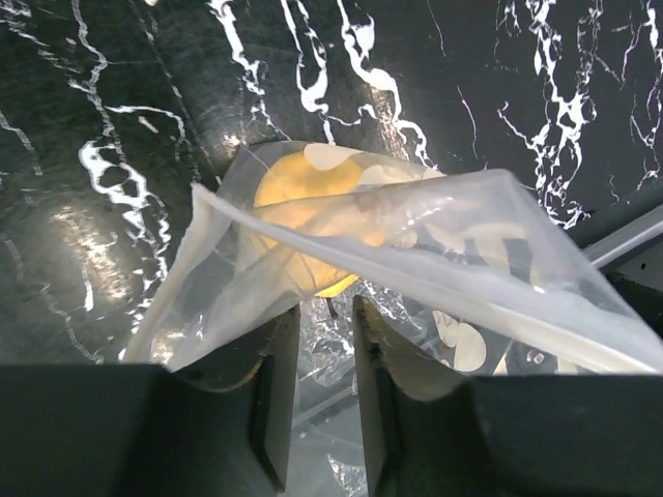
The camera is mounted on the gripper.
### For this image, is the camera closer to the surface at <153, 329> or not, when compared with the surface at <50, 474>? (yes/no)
No

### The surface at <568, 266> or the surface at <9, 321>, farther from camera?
The surface at <568, 266>

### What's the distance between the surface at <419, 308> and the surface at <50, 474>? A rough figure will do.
304 mm

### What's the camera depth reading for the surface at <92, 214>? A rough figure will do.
229 mm

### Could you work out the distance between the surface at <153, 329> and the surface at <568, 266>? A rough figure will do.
343 mm

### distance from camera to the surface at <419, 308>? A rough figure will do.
318 mm

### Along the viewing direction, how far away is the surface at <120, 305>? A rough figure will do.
246 mm

